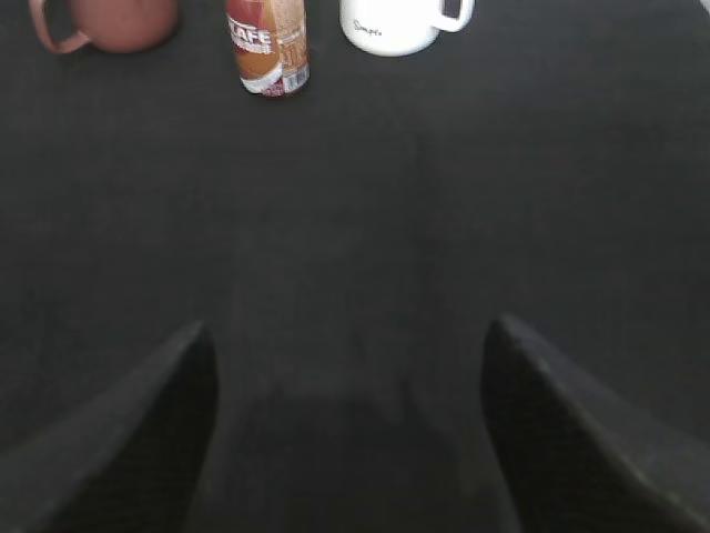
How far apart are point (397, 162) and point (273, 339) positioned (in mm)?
136

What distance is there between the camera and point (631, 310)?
0.267 metres

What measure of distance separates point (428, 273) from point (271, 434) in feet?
0.363

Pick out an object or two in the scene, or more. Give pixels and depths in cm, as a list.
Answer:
- coffee (267,47): 33.0 cm

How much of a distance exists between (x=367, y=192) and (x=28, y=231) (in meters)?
0.191

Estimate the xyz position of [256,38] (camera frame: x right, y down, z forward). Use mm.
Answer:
(-60, -123, 325)

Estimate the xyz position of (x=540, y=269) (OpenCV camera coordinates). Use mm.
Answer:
(95, 12, 283)

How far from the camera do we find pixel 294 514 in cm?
21.5

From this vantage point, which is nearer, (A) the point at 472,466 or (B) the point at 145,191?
(A) the point at 472,466

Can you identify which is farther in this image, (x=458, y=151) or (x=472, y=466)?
(x=458, y=151)

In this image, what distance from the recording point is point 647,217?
30.2 cm

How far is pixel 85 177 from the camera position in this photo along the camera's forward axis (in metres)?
0.331

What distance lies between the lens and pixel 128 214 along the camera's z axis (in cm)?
31.1

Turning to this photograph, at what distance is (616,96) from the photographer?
0.365 meters

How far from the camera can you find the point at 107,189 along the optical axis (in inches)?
12.75

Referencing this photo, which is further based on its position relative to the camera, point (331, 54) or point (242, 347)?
point (331, 54)

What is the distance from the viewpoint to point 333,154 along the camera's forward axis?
338 millimetres

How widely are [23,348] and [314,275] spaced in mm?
142
